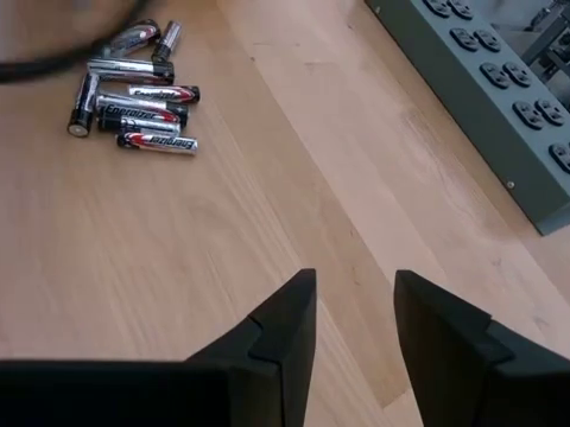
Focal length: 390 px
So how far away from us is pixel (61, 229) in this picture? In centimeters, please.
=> Around 19.2 cm
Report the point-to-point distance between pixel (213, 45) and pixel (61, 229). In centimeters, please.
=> Around 18.1 cm
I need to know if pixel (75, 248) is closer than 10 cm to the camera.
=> No
